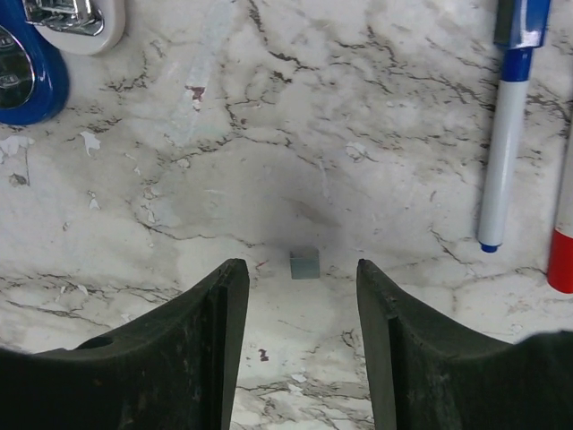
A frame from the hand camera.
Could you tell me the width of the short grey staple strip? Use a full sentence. A gripper closing on the short grey staple strip needs an opening of about 13 mm.
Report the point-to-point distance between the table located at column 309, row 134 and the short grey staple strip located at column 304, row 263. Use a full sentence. The actual distance between the table and the short grey staple strip is close to 57 mm.
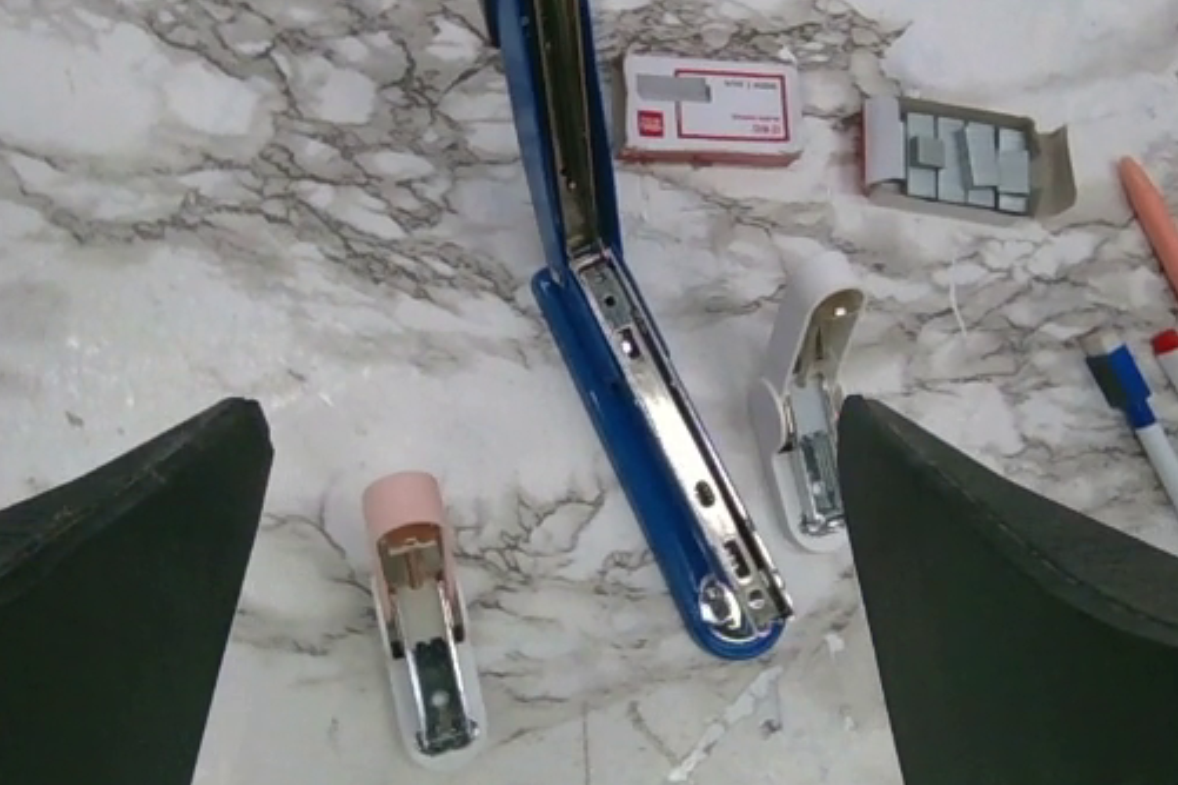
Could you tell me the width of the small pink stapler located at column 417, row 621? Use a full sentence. A gripper closing on the small pink stapler located at column 417, row 621 needs an opening of about 25 mm.
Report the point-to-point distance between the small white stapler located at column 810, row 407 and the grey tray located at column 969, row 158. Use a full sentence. The actual distance between the small white stapler located at column 810, row 407 and the grey tray is close to 127 mm.
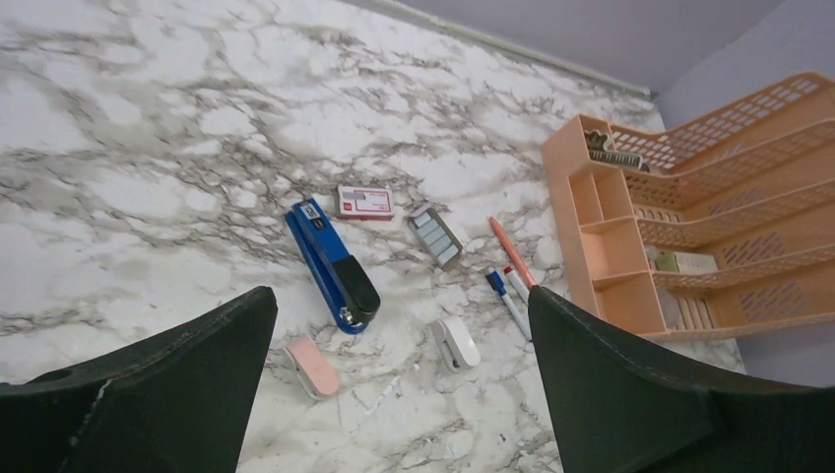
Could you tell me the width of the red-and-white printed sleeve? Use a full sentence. A gripper closing on the red-and-white printed sleeve needs an opening of about 39 mm.
